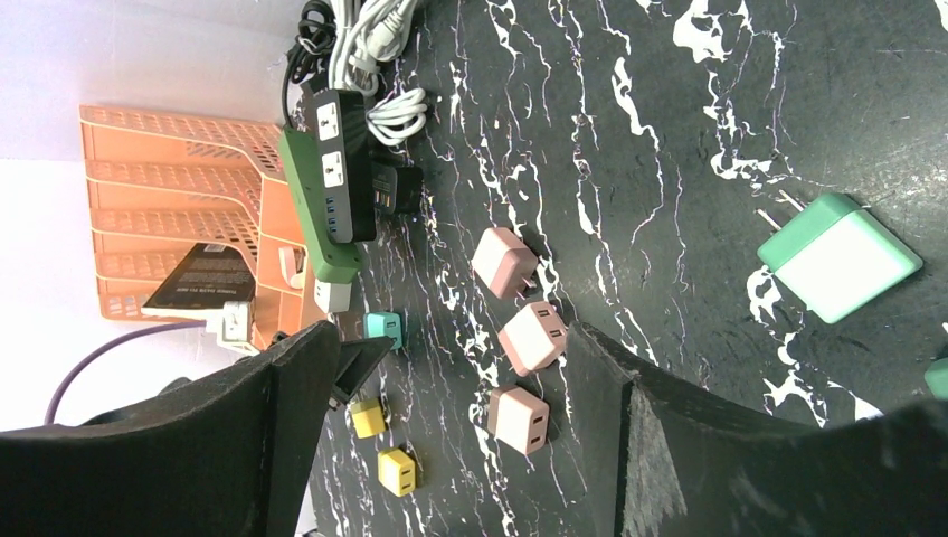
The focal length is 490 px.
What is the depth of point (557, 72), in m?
0.351
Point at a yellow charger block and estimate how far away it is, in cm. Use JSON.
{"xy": [396, 464], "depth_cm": 55.8}
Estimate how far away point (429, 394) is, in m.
0.529
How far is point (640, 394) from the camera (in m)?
0.087
